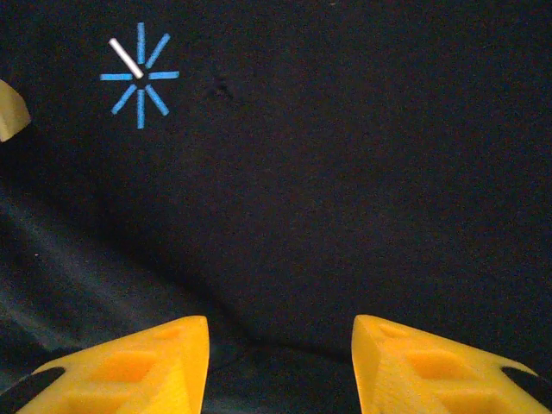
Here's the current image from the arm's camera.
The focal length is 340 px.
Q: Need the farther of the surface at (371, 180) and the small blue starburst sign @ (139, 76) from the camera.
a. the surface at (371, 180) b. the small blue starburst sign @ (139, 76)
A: b
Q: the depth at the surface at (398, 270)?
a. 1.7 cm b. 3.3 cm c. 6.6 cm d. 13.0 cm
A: d
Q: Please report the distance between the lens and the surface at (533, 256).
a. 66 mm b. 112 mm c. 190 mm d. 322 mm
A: b
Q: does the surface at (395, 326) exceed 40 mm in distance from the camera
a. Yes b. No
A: a
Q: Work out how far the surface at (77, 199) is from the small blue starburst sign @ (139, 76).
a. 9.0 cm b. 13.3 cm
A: a
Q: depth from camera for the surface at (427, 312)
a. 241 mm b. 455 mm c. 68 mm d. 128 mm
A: d
